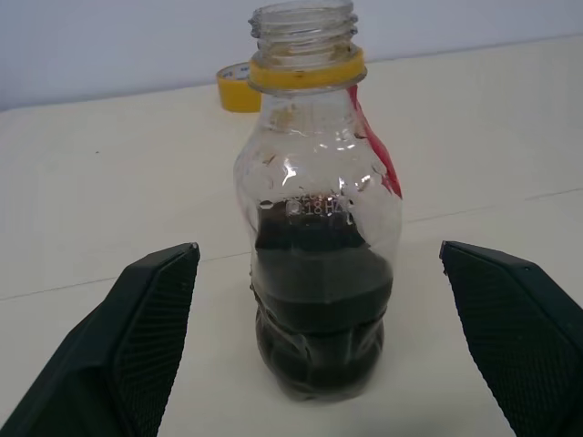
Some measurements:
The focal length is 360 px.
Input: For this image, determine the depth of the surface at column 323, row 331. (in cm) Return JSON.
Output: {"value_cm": 12.7}
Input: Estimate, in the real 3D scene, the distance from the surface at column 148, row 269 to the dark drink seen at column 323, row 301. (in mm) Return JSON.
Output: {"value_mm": 63}
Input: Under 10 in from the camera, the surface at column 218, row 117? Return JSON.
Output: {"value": false}
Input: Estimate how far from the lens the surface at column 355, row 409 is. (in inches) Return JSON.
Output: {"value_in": 5.9}
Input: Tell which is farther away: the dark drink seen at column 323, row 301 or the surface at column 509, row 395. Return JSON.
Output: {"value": "dark drink seen at column 323, row 301"}
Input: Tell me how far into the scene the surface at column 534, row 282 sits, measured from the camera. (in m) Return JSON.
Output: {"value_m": 0.070}
